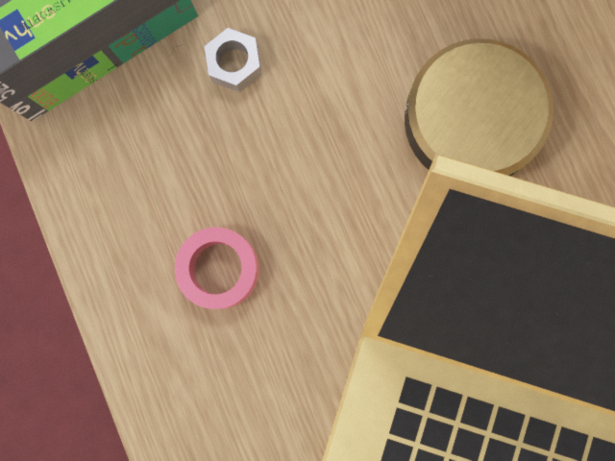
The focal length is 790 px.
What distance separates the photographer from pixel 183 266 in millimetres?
477

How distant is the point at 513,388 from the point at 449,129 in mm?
158

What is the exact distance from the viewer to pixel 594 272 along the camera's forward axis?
32.4cm

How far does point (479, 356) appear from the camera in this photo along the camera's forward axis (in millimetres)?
446

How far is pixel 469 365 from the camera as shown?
464 mm

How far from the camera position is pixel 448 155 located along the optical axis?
461mm

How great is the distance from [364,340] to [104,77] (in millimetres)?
236

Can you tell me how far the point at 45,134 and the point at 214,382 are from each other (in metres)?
0.192

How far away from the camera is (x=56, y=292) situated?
141.3cm

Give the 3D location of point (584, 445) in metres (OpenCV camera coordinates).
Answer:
(0.162, 0.125, 0.463)

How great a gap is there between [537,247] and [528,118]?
0.163 m

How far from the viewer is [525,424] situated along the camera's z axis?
46.7 cm

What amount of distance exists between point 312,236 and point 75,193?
0.154m

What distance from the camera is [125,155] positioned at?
504 millimetres

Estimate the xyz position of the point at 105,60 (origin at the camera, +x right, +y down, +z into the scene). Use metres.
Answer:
(-0.125, -0.106, 0.490)

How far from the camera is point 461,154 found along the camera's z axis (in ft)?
1.512

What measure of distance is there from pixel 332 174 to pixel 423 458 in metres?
0.180

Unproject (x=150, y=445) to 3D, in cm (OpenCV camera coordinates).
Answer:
(-9.7, 13.2, 48.6)
